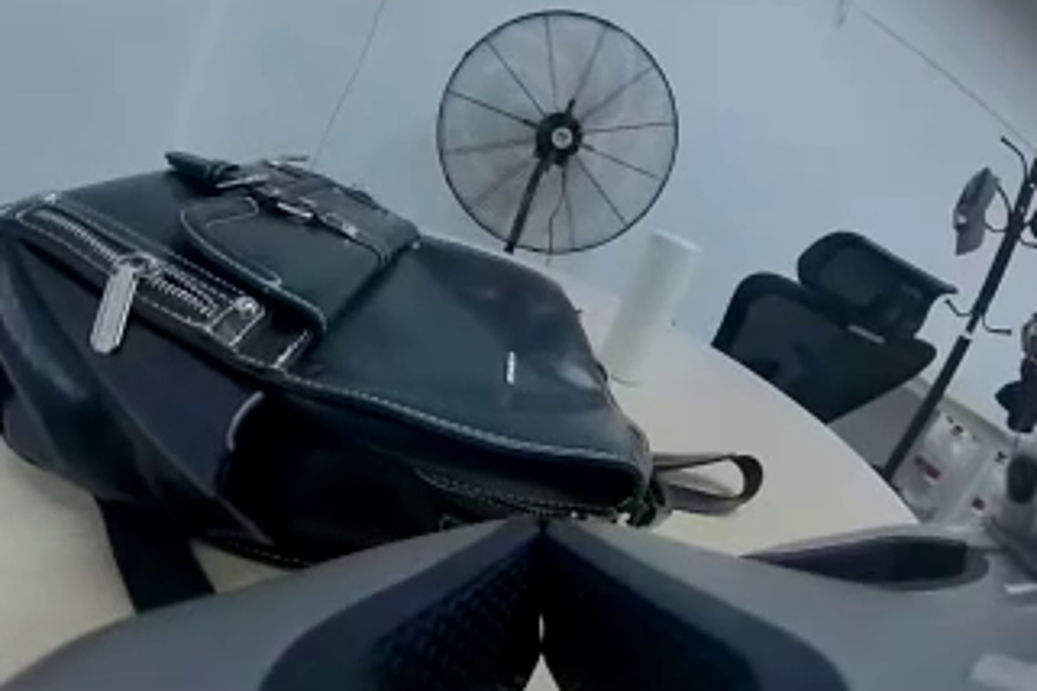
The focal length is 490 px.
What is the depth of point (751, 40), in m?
1.71
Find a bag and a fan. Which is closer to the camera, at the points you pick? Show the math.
Bag: at (272, 372), depth ≈ 14.9 cm
Fan: at (560, 114), depth ≈ 148.3 cm
Compare the depths: 14.9 < 148.3
Closer: bag
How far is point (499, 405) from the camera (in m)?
0.21
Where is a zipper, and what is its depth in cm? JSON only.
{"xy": [208, 301], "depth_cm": 14.9}
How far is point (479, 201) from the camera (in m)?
1.58
